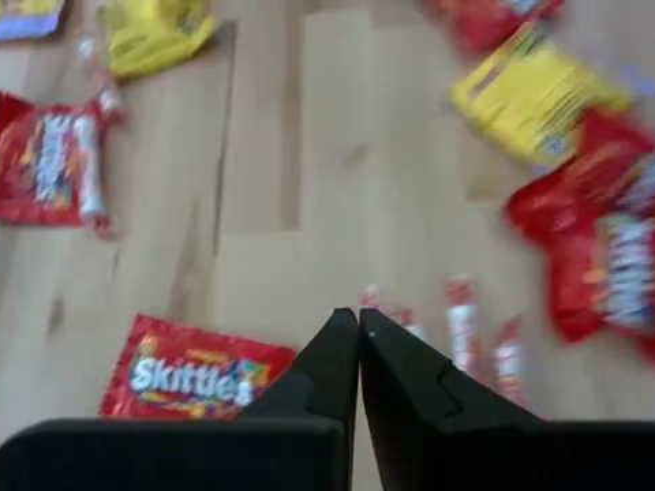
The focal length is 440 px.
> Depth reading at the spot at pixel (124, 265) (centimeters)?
23.3 cm
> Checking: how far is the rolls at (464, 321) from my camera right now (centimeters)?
20.0 cm
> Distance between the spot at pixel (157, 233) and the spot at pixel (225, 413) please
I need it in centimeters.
10.3 cm
